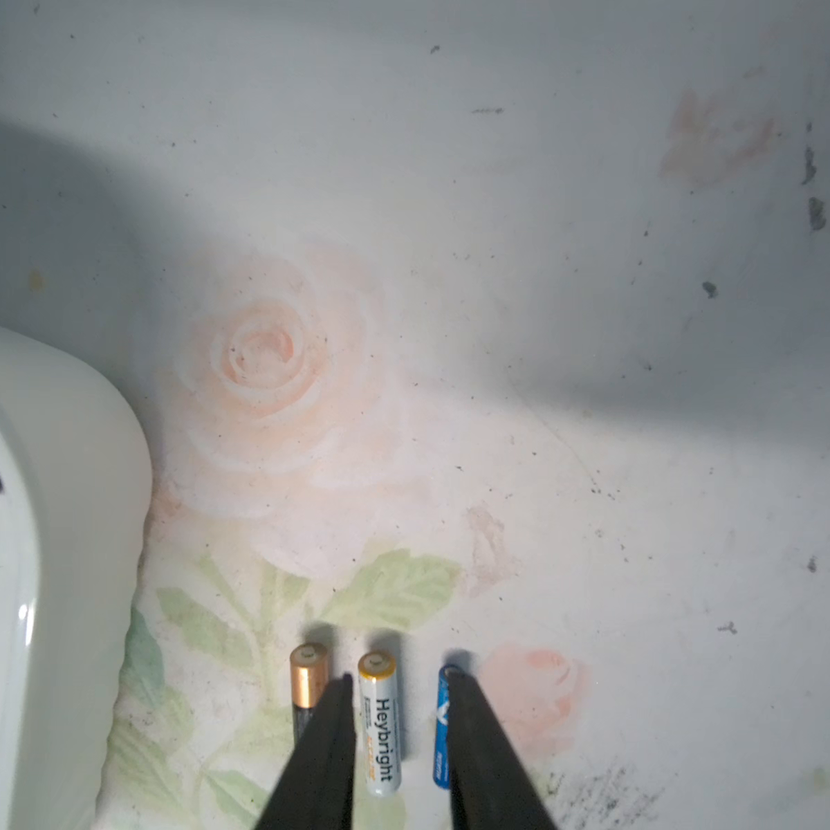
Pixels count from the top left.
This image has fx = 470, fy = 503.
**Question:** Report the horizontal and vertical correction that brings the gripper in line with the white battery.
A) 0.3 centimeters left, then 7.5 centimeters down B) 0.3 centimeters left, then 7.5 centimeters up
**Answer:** A

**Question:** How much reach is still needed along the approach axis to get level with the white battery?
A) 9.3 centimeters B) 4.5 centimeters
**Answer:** B

